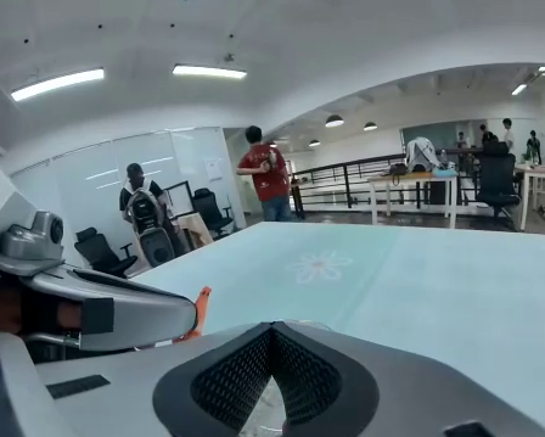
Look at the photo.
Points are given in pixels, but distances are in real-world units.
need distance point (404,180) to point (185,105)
~3.65 metres

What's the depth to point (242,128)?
~3.75 metres

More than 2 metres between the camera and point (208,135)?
yes

